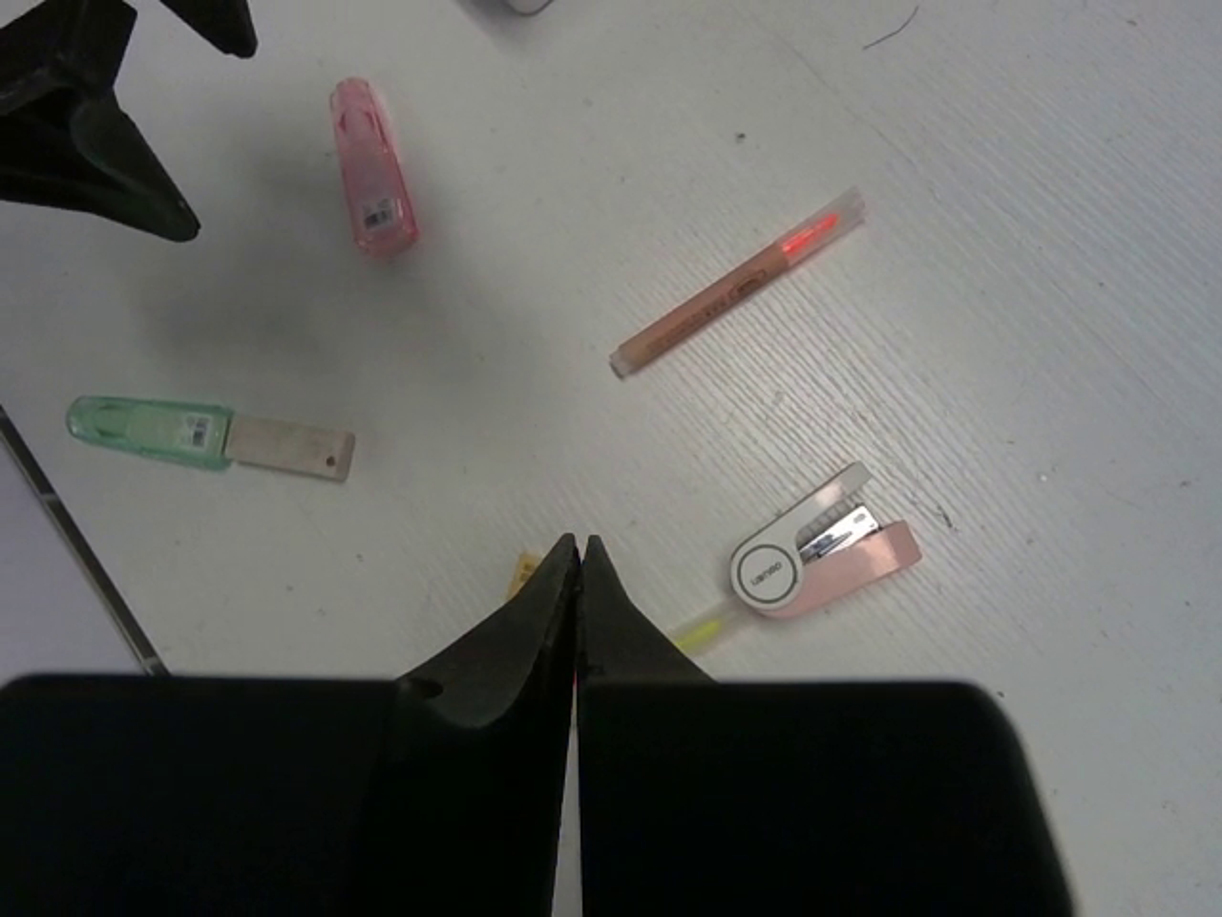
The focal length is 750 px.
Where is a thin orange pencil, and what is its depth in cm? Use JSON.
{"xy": [842, 214], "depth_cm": 30.0}
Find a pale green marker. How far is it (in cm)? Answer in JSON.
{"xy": [210, 438], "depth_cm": 32.5}
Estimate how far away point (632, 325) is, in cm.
31.4
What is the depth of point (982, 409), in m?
0.287
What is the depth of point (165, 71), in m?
0.369
